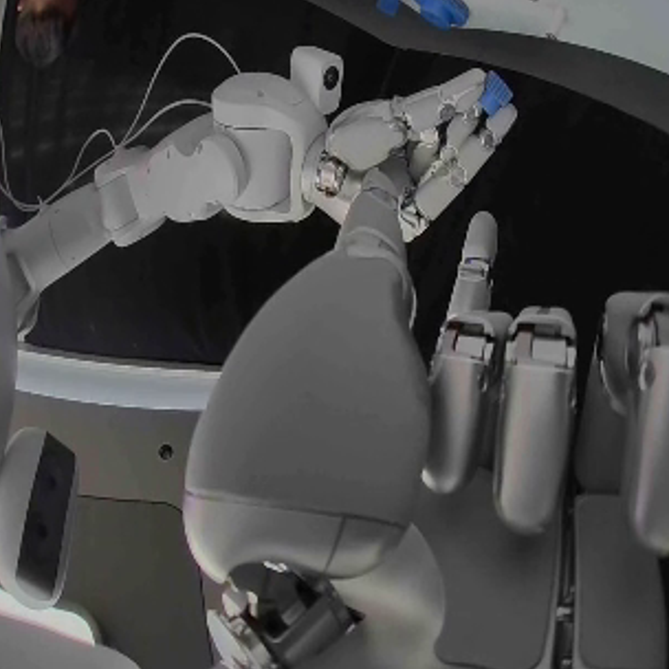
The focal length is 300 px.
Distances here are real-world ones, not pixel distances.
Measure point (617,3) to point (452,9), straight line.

roughly 165 millimetres

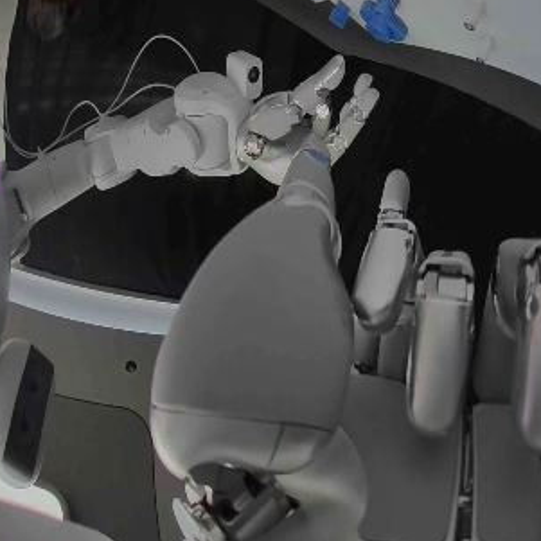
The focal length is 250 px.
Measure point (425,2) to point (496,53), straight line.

roughly 72 millimetres

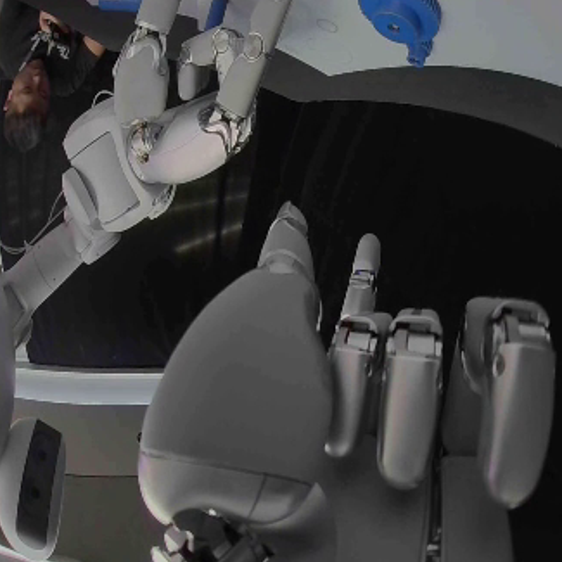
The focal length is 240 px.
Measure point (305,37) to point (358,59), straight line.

roughly 70 millimetres

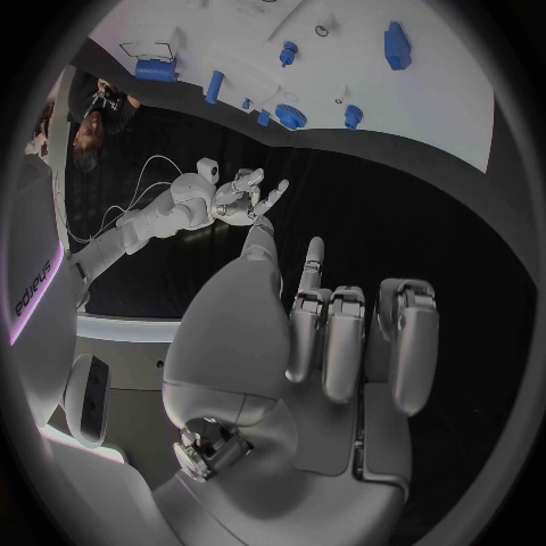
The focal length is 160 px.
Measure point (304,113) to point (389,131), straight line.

roughly 147 millimetres

